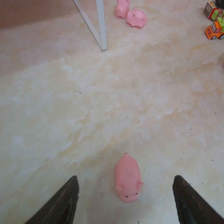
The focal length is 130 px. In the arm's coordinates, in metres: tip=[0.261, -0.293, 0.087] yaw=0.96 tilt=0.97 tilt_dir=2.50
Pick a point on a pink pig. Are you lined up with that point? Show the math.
Pink pig: at (128, 184)
Going straight down, the gripper lands at: (123, 182)
Gap right in the image ≈ 0.006 m
Gap up in the image ≈ -0.002 m
Image right, in the arm's axes = (cos(yaw), sin(yaw)) = (cos(0.96), sin(0.96)) = (0.574, 0.819)
Image up, in the arm's axes = (-sin(yaw), cos(yaw)) = (-0.819, 0.574)
Move = gap right × image right + gap up × image up = 0.006 × (0.574, 0.819) + (-0.002) × (-0.819, 0.574) = (0.005, 0.004) m
Target = tip + move = (0.261, -0.293) + (0.005, 0.004) = (0.266, -0.289) m
Distance to move = √(0.005² + 0.004²) = 0.006 m
Lined up (within 0.02 m)? 0.006 < 0.02, so yes
